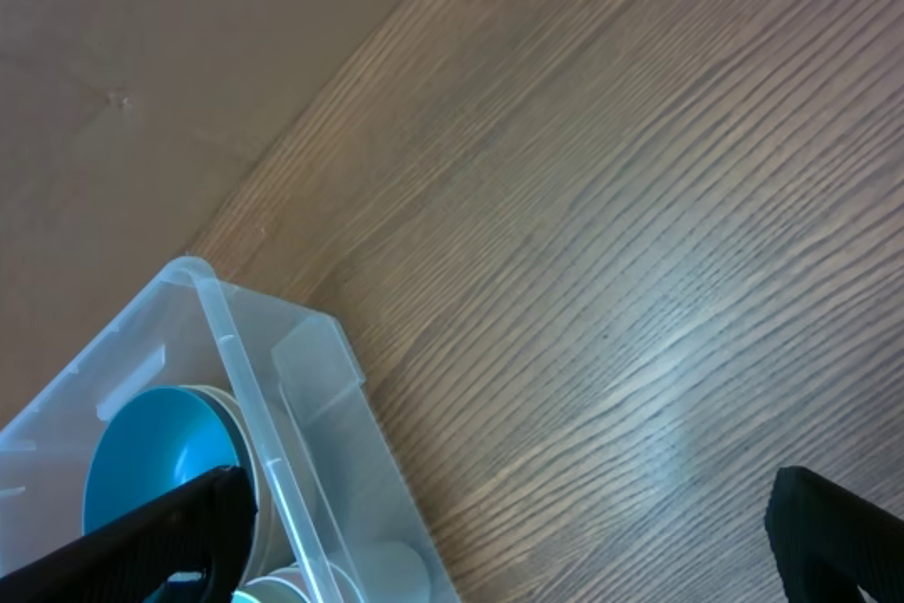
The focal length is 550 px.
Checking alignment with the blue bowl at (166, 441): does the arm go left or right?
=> left
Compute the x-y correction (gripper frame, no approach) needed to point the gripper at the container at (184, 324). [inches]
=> 9.1 inches left; 4.2 inches down
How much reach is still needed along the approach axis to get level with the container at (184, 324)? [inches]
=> about 10.8 inches
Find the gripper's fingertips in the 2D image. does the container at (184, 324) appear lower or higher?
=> higher
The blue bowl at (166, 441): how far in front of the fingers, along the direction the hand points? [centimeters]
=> about 27.3 centimeters
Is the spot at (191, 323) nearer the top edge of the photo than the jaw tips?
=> yes
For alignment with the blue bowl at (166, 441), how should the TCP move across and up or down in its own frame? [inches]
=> 10.7 inches left; 8.4 inches down
